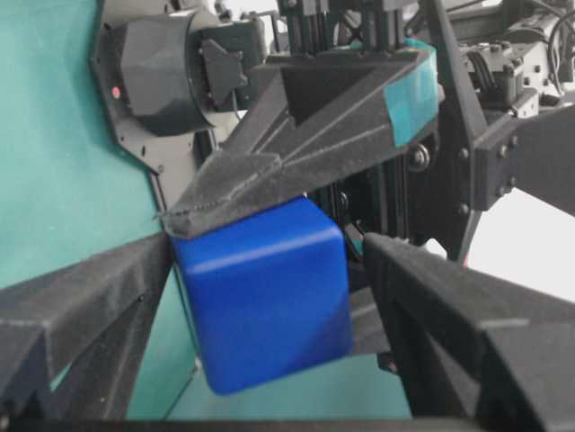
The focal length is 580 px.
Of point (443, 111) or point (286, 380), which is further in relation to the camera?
point (286, 380)

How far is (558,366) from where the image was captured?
79 mm

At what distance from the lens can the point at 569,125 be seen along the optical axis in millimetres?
226

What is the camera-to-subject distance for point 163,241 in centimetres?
14.5

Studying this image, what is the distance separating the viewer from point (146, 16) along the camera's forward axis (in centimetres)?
57.8

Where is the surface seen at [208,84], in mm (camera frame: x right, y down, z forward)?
(-74, -139, 580)

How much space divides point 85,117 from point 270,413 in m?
0.370

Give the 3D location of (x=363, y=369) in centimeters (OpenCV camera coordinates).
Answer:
(9.6, 17.2, 69.5)

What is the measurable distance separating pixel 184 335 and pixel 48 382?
64.3 cm

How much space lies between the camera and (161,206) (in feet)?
2.121

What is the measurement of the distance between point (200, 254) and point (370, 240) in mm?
46

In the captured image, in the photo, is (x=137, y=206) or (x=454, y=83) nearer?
(x=454, y=83)

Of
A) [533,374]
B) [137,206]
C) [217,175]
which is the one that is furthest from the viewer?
[137,206]

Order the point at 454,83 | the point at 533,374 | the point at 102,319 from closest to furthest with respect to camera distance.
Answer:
the point at 533,374 → the point at 102,319 → the point at 454,83

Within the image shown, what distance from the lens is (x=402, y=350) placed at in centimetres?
13.2

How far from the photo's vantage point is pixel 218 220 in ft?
0.483

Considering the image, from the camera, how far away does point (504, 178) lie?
233 mm

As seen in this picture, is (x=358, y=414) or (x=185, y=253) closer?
(x=185, y=253)

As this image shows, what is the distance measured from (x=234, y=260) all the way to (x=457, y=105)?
0.388 feet

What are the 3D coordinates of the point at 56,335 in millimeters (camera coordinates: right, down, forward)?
(-35, 17, 89)

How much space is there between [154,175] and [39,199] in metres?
0.165

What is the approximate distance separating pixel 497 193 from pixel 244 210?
0.404 feet

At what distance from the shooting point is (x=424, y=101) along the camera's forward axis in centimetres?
18.6
